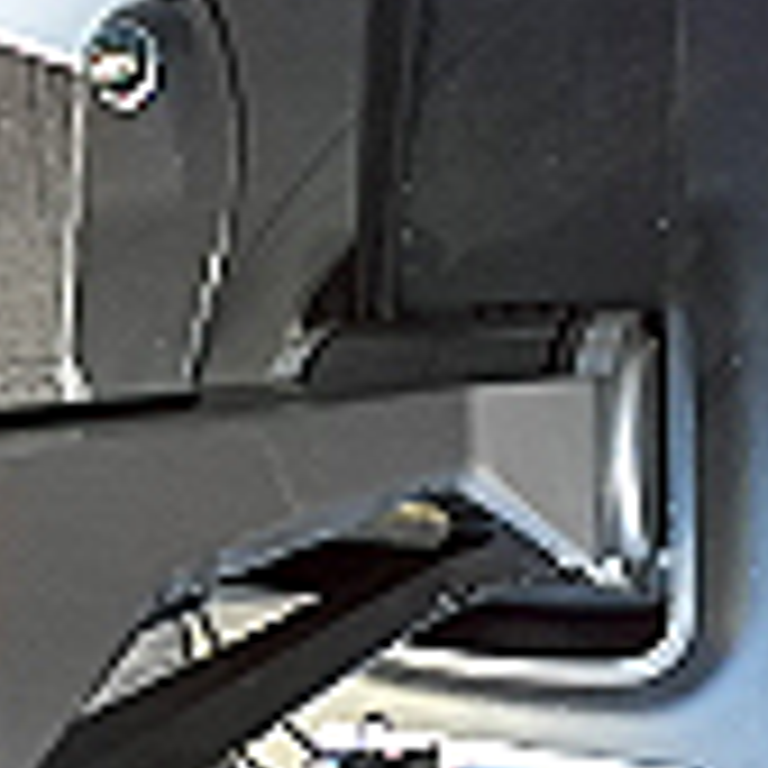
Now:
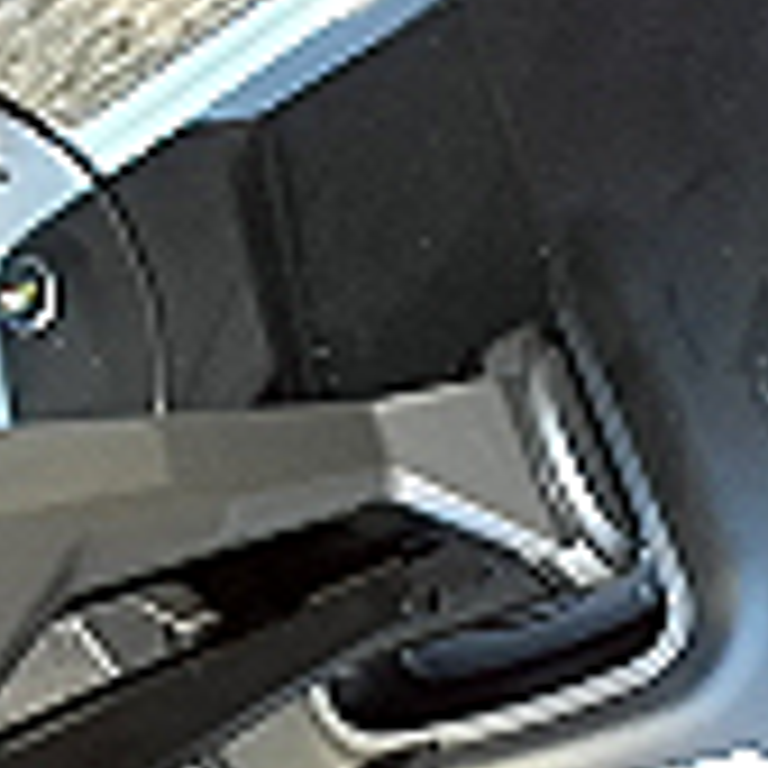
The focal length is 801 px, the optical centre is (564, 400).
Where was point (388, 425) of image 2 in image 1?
[479, 417]
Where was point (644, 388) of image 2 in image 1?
[724, 413]
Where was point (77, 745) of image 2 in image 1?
[127, 756]
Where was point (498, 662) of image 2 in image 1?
[485, 597]
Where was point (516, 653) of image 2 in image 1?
[505, 595]
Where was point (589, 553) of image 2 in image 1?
[617, 567]
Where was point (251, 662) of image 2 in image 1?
[297, 668]
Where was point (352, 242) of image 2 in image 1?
[473, 131]
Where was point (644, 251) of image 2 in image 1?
out of view
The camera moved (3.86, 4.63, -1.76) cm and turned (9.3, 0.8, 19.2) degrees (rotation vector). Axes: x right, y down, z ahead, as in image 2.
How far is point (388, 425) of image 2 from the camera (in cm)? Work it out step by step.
Match in image 1: (479, 417)
Lens distortion: small
Corrected for the turn = (479, 417) rotated by (-9.3, -0.8, -19.2) degrees = (499, 576)
Parallax in y = 576 - 425 = 151 px
Pixels from centre = 576 - 400 = 176 px
Depth = (focal length * move down - pixels from centre * move ahead) / parallax = (801 * 4.63 - 176 * (-1.76)) / 151 = (3708.63 - (-309.76)) / 151 = 4018.39 / 151 = 26.6 cm
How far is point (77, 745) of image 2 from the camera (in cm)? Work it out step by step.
Match in image 1: (127, 756)
Lens distortion: small
Corrected for the turn = (127, 756) rotated by (-9.3, -0.8, -19.2) degrees = (246, 1074)
Parallax in y = 1074 - 745 = 329 px
Pixels from centre = 1074 - 400 = 674 px
Depth = (focal length * move down - pixels from centre * move ahead) / parallax = (801 * 4.63 - 674 * (-1.76)) / 329 = (3708.63 - (-1186.24)) / 329 = 4894.87 / 329 = 14.9 cm
